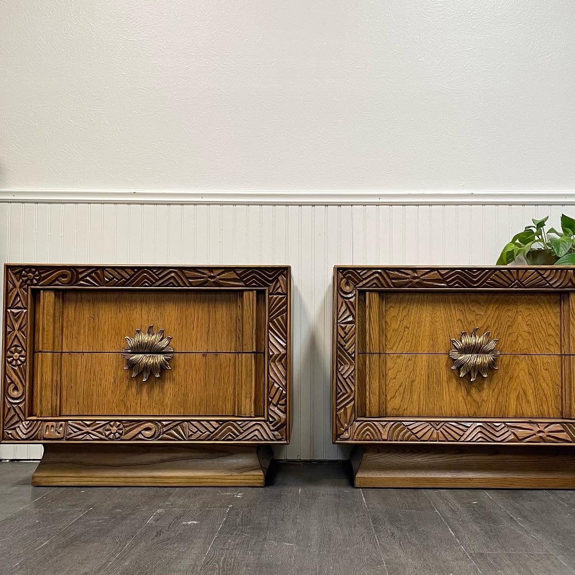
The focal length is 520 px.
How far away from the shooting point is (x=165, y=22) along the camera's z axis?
1.77 meters

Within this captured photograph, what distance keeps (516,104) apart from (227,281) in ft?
3.79

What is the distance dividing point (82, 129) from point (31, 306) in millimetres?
716

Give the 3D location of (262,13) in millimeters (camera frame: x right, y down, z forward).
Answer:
(-81, -916, 1753)

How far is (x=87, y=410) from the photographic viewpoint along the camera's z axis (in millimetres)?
1343

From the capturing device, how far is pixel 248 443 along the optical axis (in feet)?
4.28

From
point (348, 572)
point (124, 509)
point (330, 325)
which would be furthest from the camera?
point (330, 325)

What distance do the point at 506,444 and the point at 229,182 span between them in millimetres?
1141

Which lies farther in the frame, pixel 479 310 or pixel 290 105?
pixel 290 105

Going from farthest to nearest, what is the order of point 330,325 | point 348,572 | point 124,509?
point 330,325 > point 124,509 > point 348,572

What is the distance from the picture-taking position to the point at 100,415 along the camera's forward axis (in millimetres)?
1335

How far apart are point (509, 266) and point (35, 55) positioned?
166 cm

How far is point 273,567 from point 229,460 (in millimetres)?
528

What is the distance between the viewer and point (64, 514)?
1.14 metres

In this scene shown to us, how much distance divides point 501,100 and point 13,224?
1667 millimetres

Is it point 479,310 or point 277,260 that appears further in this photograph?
point 277,260

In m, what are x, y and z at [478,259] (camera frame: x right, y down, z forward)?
(0.63, -0.09, 1.67)

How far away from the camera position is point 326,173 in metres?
1.72

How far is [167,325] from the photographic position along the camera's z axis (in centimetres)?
135

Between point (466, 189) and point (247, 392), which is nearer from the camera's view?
point (247, 392)

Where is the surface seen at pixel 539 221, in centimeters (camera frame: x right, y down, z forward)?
(71, -19, 143)

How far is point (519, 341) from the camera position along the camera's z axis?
51.1 inches

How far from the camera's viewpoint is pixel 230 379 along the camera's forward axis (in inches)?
52.3
